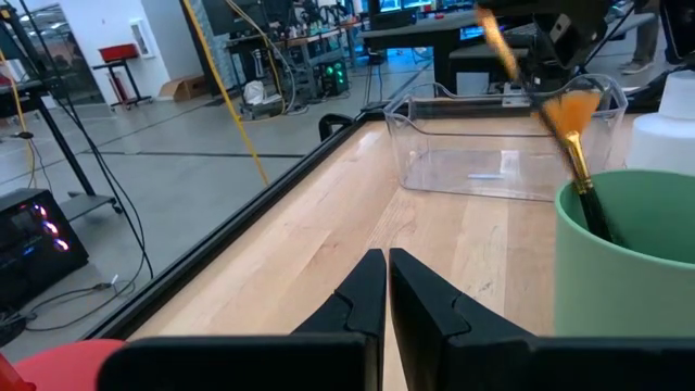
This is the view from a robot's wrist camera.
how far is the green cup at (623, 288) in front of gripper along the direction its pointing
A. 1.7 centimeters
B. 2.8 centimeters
B.
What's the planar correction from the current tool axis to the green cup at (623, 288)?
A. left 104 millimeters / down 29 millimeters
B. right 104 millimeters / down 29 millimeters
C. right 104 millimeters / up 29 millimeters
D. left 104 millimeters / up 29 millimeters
B.
